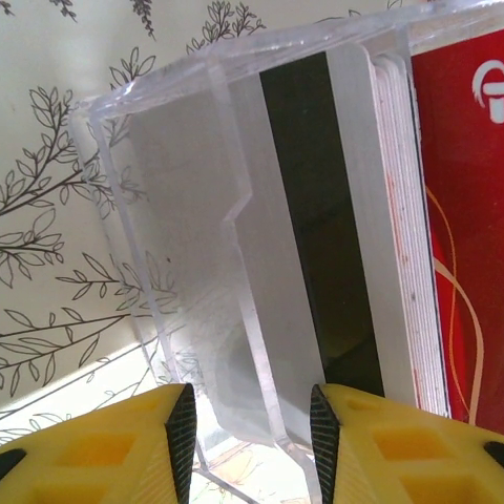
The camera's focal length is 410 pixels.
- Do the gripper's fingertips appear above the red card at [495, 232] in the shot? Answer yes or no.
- no
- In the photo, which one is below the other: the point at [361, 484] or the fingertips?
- the point at [361, 484]
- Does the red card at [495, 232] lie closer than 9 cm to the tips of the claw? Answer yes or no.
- yes
